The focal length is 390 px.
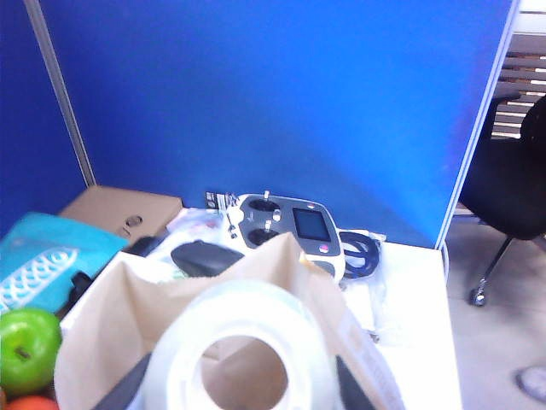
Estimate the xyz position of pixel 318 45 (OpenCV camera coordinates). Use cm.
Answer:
(4.6, -19.0, 46.2)

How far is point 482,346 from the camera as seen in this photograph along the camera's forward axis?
116.1cm

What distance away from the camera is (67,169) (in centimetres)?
65.1

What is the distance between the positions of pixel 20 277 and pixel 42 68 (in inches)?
12.20

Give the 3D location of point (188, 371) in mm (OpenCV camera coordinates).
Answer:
(-20, 37, 86)

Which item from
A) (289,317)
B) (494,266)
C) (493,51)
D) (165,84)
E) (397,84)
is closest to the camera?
(289,317)

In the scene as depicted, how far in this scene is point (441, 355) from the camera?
43.8 cm

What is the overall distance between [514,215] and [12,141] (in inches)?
40.92

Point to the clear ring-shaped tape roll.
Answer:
(244, 350)

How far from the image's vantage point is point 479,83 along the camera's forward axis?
1.427 ft

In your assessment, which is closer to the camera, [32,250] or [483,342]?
[32,250]

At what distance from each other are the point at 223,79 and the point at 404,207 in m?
0.31

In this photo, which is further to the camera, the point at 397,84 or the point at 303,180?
the point at 303,180

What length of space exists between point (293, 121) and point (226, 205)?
0.20 m

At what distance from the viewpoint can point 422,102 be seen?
1.522 ft

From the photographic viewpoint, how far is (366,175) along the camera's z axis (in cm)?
54.0

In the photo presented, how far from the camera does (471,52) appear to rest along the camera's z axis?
42.0 cm

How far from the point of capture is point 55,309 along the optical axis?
440 mm
